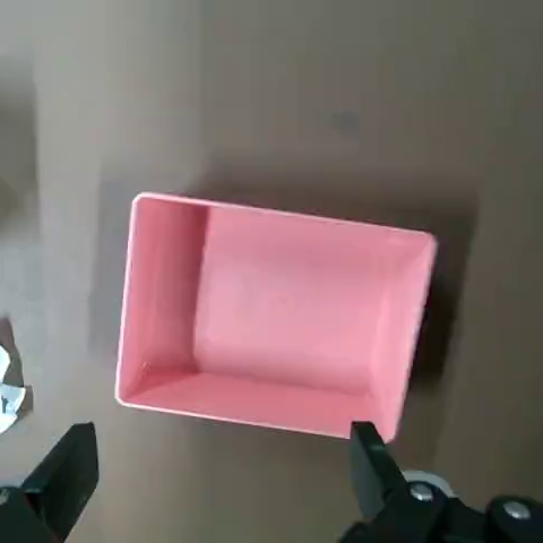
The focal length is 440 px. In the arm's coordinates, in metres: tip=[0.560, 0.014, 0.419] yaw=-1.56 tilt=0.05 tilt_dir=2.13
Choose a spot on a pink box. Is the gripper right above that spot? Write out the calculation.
Pink box: pixel (268, 317)
Spot straight below the gripper: (260, 269)
Gap right in the image: about 0.010 m
Gap up in the image: about -0.063 m
Image right, in the arm's axes = (cos(yaw), sin(yaw)) = (cos(-1.56), sin(-1.56)) = (0.011, -1.000)
Image up, in the arm's axes = (-sin(yaw), cos(yaw)) = (1.000, 0.011)
Move = gap right * image right + gap up * image up = 0.010 * (0.011, -1.000) + (-0.063) * (1.000, 0.011) = (-0.063, -0.011) m
Target = tip + move = (0.560, 0.014) + (-0.063, -0.011) = (0.497, 0.003) m
Length of the move = sqrt((-0.063)^2 + (-0.011)^2) = 0.064 m
Lined up (within 0.02 m)? 0.064 >= 0.02, so no
